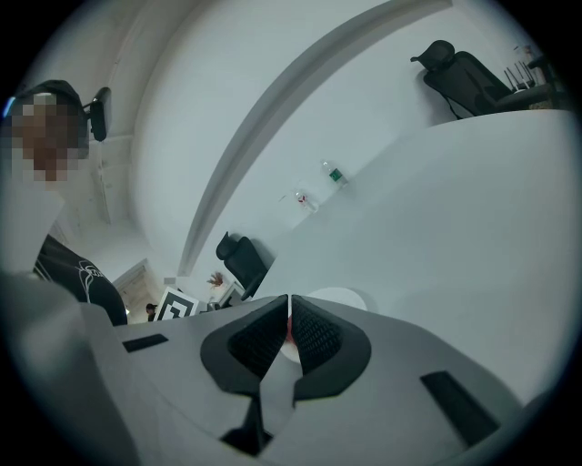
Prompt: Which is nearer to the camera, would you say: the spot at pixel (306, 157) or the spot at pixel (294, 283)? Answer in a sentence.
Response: In this photo, of the spot at pixel (306, 157) and the spot at pixel (294, 283), the one closer to the camera is the spot at pixel (294, 283).

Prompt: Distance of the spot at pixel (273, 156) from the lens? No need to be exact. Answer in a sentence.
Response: The distance between the lens and the spot at pixel (273, 156) is 0.9m.

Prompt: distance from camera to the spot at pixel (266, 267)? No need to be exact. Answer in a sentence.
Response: From the lens, the spot at pixel (266, 267) is about 1.4m away.

